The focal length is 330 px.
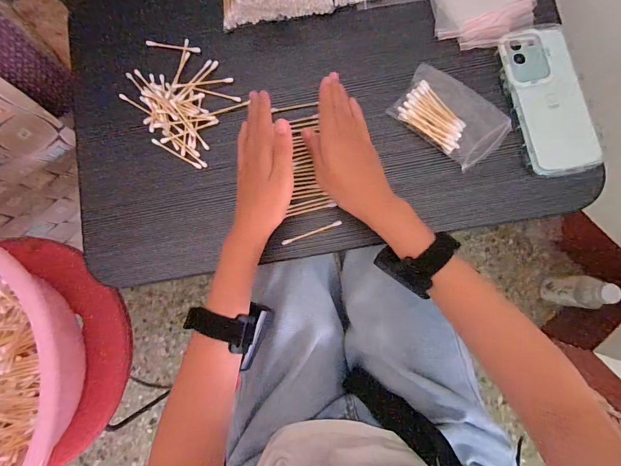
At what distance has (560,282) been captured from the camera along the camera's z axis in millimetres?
724

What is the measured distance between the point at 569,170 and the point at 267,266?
35.0cm

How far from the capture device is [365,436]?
0.373 m

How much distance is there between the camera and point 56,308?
422 millimetres

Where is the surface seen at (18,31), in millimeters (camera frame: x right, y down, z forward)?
(-352, -243, 402)

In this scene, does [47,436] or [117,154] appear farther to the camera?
[117,154]

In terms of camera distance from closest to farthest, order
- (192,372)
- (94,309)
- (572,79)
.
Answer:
1. (192,372)
2. (572,79)
3. (94,309)

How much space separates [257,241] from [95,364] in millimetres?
287

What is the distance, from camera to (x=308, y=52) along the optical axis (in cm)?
45.7

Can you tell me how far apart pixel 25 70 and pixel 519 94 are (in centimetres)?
60.2

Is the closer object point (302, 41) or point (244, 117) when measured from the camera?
point (244, 117)

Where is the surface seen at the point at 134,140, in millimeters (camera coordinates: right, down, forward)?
(-221, -117, 418)

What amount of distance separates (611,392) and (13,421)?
3.485ft

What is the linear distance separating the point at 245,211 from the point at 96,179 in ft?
0.682

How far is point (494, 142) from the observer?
0.361m

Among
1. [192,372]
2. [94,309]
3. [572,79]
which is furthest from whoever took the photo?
[94,309]

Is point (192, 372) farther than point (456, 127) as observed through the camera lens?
No

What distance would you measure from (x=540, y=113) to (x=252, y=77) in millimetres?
353

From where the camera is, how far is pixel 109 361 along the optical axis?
433mm

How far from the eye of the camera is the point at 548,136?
35.2 centimetres

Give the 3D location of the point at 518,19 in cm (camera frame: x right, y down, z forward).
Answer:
(23.3, -23.9, 37.3)

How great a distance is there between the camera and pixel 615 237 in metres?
0.633

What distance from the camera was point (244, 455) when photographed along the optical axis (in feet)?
1.306
